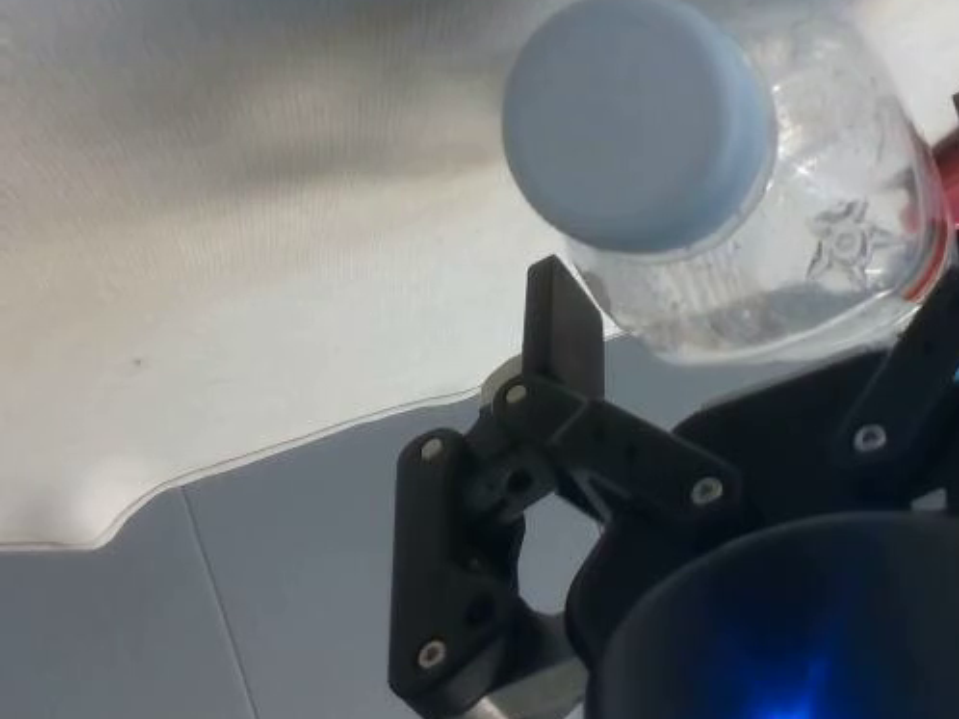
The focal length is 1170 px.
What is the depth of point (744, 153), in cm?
14.5
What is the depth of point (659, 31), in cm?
14.0
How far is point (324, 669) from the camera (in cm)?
123.3
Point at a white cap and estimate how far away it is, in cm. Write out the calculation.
Location: (640, 114)
Edges: (503, 123), (773, 123)
Apparent size = 773 - 503 = 270 px
Actual size ~ 3.5 cm
Depth = focal length * actual size / apparent size = 1170 * 3.5 / 270 = 15.2 cm
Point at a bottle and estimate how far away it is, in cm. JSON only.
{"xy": [721, 149], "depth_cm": 14.3}
